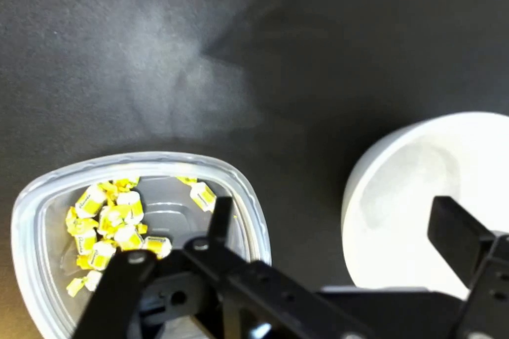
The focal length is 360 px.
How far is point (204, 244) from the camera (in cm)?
11.5
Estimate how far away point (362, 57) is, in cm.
30.1
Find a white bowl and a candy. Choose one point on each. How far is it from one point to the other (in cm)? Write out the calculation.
White bowl: at (474, 156), depth ≈ 31.9 cm
Candy: at (92, 198), depth ≈ 29.2 cm
Offset across the image ≈ 32.5 cm
Depth offset = 31.9 − 29.2 = 2.7 cm
Total distance = √(offset across the image² + depth offset²) = √(32.5² + 2.7²) = 32.6 cm
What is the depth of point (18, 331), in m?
0.345
